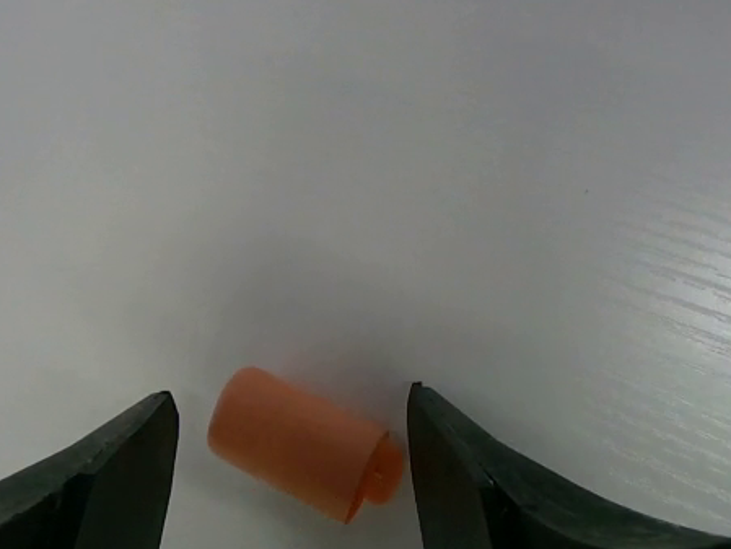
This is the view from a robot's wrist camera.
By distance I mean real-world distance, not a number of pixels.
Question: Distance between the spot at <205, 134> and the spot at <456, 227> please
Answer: Around 7.2 centimeters.

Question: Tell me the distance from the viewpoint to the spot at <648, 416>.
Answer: Around 13.4 centimeters.

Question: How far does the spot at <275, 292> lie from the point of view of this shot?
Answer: Around 16.0 centimeters.

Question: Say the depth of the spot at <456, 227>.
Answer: Around 15.0 centimeters.

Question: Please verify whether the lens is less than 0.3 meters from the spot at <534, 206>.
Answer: Yes.

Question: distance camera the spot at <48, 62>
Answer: Around 19.0 centimeters.

